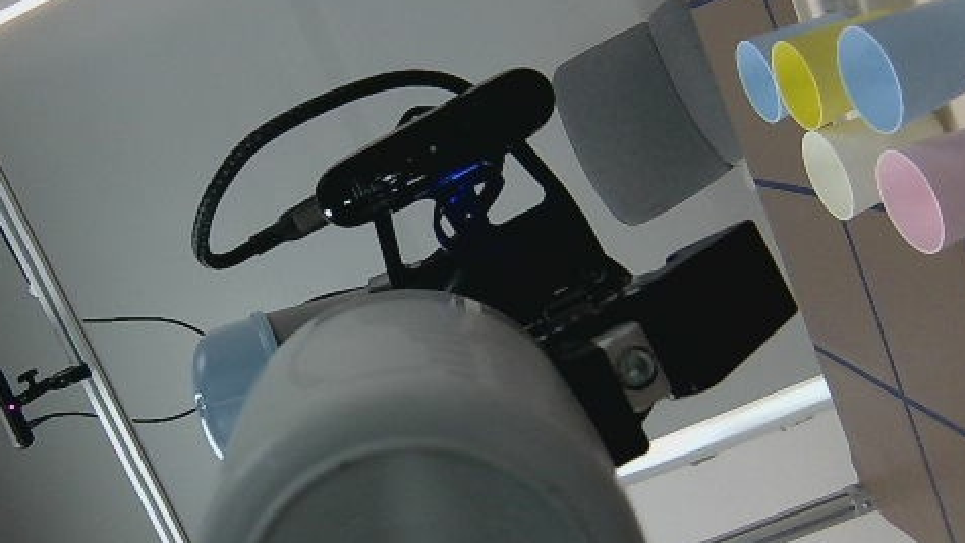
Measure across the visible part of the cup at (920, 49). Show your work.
Physical size ≈ 6.3 cm
Endpoints: (908, 11), (938, 105)
Size in the image = √((938 − 908)² + (105 − 11)²) = 99 px
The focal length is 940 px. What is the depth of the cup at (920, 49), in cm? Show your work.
Distance = focal length × physical size ÷ size in the image = 940 × 6.3 ÷ 99 = 59.8 cm
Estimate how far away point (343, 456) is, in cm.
14.6
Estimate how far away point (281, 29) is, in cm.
229.6
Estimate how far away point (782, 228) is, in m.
1.190
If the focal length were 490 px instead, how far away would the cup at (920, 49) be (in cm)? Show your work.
Distance = focal length × physical size ÷ size in the image = 490 × 6.3 ÷ 99 = 31.2 cm
